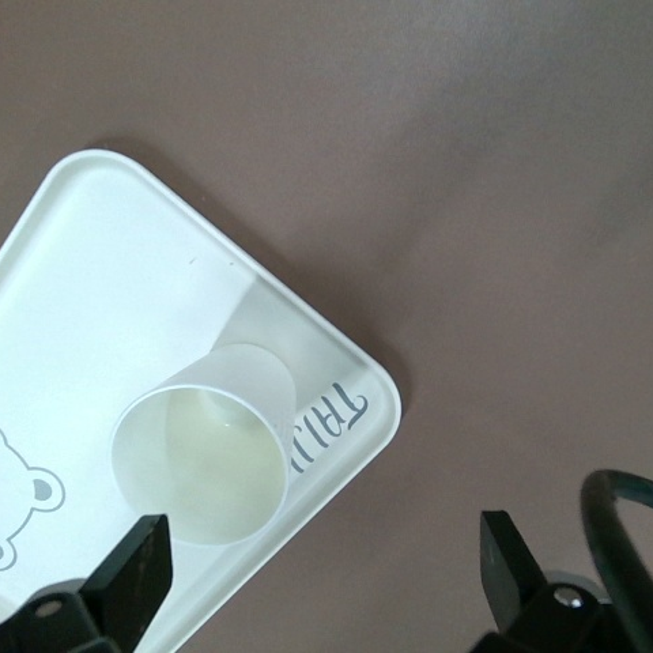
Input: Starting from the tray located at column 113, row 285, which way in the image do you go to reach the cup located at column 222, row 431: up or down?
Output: Down
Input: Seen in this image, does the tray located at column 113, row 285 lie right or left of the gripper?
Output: Left
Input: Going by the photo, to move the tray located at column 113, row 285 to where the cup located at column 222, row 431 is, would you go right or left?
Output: Right
